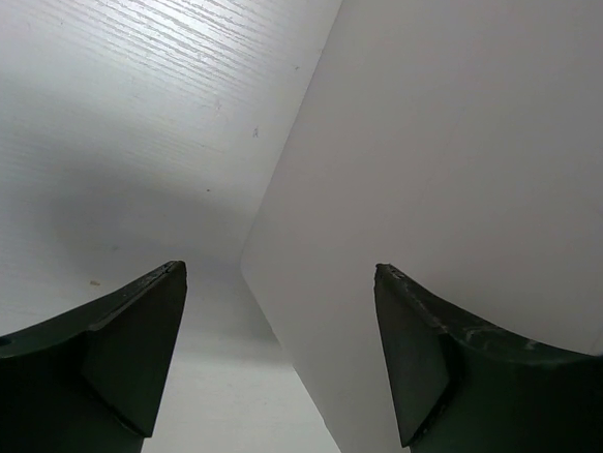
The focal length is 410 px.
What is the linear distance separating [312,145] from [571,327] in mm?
178

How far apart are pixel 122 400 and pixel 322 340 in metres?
0.119

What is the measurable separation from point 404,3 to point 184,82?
0.451 feet

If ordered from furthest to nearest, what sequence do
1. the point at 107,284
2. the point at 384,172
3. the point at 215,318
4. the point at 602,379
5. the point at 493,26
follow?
the point at 215,318 → the point at 107,284 → the point at 384,172 → the point at 493,26 → the point at 602,379

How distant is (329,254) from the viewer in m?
0.211

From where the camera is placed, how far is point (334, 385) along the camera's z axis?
18.6cm

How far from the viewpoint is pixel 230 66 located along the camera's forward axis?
0.857 ft

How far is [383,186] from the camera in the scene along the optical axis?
7.29 inches

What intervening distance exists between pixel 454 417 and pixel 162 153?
0.239m

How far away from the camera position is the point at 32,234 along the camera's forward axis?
0.824ft

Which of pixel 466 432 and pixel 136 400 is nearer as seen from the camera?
pixel 466 432

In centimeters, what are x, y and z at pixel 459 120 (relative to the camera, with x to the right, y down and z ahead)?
(6.0, -4.0, 15.4)

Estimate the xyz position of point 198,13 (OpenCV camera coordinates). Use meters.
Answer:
(-0.063, -0.129, 0.243)

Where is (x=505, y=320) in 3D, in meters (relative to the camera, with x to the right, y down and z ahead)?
(0.062, 0.028, 0.123)

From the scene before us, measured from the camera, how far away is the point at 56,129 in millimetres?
237

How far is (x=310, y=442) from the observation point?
42.0 centimetres

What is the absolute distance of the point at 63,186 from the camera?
24.9cm

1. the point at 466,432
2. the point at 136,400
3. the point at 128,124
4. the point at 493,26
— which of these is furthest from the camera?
the point at 128,124

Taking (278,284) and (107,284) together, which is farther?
(107,284)

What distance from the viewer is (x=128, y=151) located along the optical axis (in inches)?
10.08

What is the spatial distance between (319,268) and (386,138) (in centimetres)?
7.5

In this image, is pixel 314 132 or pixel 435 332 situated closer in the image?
pixel 435 332

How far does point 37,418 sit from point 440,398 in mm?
73
